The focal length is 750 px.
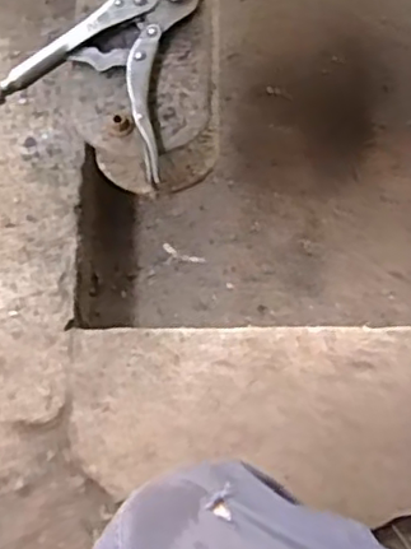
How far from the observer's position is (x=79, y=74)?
68.6cm

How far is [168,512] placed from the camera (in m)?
0.60

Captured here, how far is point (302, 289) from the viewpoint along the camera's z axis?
1.02m

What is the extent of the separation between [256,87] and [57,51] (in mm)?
451

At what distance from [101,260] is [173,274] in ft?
0.33

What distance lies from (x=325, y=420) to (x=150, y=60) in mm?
445

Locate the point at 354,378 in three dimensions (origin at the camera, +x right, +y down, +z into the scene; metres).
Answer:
(0.172, 0.118, 0.869)

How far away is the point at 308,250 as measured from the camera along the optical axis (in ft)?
3.37

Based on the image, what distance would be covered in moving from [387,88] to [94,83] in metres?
0.53

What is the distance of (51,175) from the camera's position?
940 millimetres

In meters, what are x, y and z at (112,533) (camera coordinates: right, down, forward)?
(-0.070, 0.197, 0.622)

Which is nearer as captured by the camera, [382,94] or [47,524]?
[47,524]

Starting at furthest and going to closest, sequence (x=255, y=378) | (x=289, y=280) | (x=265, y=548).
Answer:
(x=289, y=280), (x=255, y=378), (x=265, y=548)

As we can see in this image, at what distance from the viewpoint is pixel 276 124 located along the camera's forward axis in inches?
41.69

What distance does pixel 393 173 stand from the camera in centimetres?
103.1

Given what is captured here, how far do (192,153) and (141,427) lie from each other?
1.027 feet

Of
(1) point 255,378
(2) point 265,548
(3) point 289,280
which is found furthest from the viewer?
(3) point 289,280

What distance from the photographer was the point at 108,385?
89.1cm

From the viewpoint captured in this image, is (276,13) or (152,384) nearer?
(152,384)

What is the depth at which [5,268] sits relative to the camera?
924mm

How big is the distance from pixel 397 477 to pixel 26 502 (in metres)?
0.41

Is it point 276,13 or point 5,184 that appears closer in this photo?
point 5,184

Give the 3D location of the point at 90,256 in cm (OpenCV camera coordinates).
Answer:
(-15.3, -2.7, 103.6)
